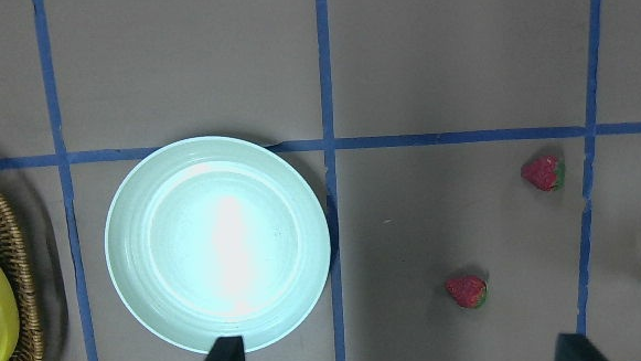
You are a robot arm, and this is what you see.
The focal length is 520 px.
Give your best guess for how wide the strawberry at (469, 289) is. Something like 3.5 cm.
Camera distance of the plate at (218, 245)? It's about 47.3 cm away.
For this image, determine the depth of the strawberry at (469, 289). Looks like 47.1 cm.
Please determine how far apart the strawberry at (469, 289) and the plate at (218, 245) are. Straight line: 23.2 cm.
